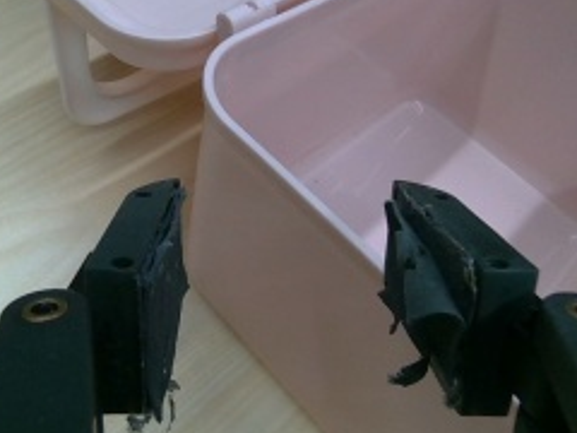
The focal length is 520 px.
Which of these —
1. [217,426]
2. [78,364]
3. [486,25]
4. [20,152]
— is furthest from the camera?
[486,25]

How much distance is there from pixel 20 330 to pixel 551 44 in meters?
0.296

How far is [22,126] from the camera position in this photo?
0.271 meters

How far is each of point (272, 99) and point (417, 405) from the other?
0.124 meters

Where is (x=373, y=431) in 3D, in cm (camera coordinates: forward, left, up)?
(19.3, -3.0, -7.7)

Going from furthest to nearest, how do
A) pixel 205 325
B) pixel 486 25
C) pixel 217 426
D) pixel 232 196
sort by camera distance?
1. pixel 486 25
2. pixel 205 325
3. pixel 217 426
4. pixel 232 196

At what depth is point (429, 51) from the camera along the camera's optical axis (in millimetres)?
311

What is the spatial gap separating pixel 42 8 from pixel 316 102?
0.662 ft

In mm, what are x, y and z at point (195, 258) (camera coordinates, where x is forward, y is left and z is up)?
(227, 41, -18)

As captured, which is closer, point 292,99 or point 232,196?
point 232,196

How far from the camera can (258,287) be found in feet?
0.640

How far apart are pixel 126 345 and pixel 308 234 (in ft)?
0.262

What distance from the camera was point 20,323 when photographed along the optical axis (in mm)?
66

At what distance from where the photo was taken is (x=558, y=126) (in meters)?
0.304

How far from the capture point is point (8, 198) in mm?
249

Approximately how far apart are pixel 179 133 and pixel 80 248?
8.9 centimetres

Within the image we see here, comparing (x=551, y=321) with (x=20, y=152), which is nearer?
(x=551, y=321)

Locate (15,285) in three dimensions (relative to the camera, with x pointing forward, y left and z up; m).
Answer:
(0.229, 0.125, -0.031)

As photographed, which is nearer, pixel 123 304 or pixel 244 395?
pixel 123 304

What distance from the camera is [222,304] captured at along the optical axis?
234 mm

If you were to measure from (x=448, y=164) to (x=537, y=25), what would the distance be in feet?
0.299

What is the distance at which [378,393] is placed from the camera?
0.174m

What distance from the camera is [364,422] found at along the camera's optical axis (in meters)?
0.194
